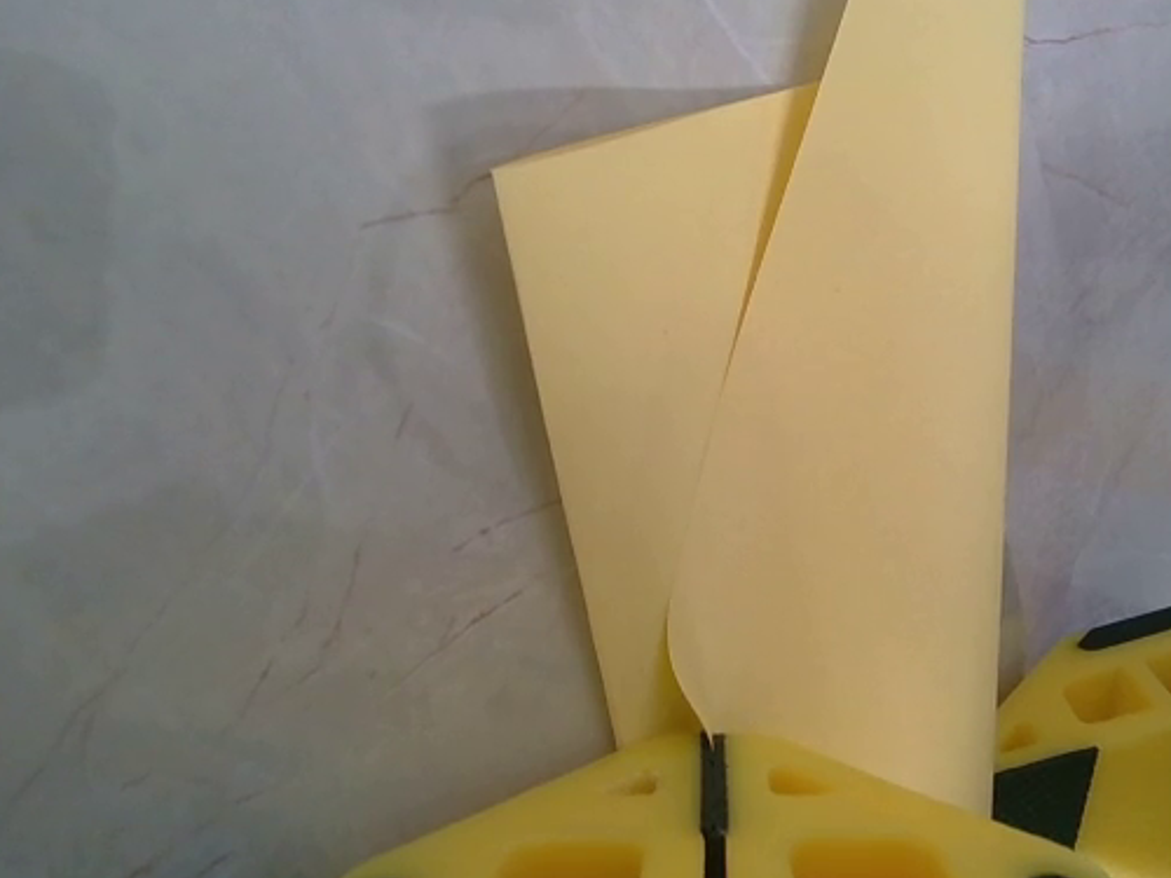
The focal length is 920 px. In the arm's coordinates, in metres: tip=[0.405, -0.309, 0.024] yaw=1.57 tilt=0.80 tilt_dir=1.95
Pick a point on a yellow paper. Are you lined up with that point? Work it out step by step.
Yellow paper: at (837, 593)
Where the gripper would land, going straight down: (692, 770)
Offset right in the image ≈ 0.015 m
Offset up in the image ≈ 0.017 m
Image right, in the arm's axes = (cos(yaw), sin(yaw)) = (cos(1.57), sin(1.57)) = (0.001, 1.000)
Image up, in the arm's axes = (-sin(yaw), cos(yaw)) = (-1.000, 0.001)
Move = offset right · image right + offset up · image up = 0.015 · (0.001, 1.000) + 0.017 · (-1.000, 0.001) = (-0.017, 0.015) m
New position = tip + move = (0.405, -0.309) + (-0.017, 0.015) = (0.388, -0.294) m
Length of the move = √((-0.017)² + 0.015²) = 0.023 m
Lined up (within 0.02 m)? 0.023 ≥ 0.02, so no
